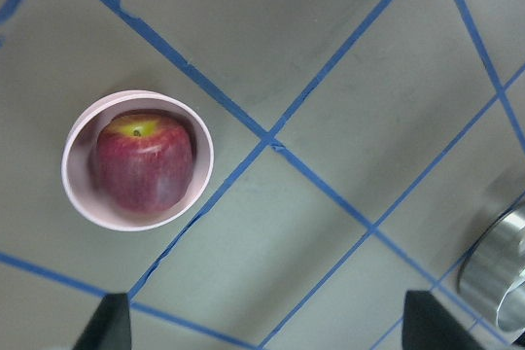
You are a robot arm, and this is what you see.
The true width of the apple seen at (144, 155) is 8 cm.
